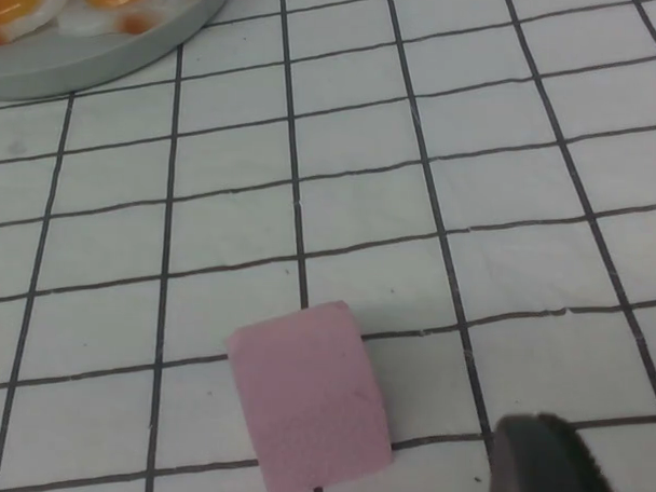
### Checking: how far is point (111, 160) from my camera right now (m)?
0.388 metres

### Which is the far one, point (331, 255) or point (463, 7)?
Point (463, 7)

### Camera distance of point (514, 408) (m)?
0.280 metres

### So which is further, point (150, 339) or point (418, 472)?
Point (150, 339)

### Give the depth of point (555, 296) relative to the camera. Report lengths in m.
0.308 metres

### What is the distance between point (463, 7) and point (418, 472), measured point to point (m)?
0.233 metres

